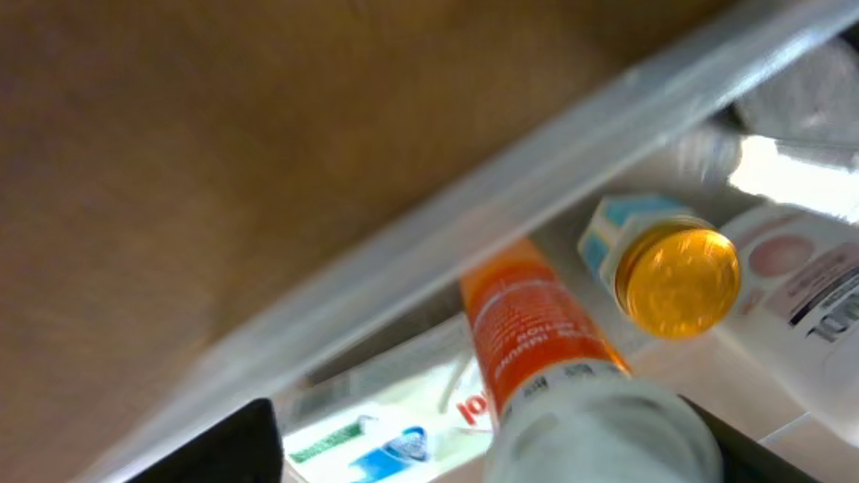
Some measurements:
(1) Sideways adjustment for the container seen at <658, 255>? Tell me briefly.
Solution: Looks like 5.8 centimetres right.
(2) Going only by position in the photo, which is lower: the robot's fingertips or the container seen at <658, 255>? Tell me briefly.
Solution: The robot's fingertips are lower in the photo.
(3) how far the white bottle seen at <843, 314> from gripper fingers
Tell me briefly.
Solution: 11.9 centimetres.
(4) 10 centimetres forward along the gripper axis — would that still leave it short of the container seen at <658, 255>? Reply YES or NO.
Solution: NO
